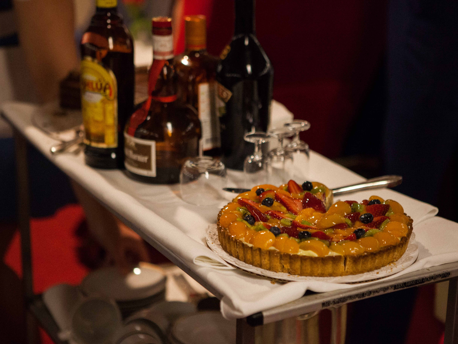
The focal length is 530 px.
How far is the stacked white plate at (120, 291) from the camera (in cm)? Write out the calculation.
Opposite edges: (80, 285), (165, 284)
True span ≈ 23.0 cm
Apparent span = √((165 - 80)² + (285 - 284)²) = 85 px
Distance from the camera = focal length × true span / apparent span = 530 × 23.0 / 85 = 143.4 cm
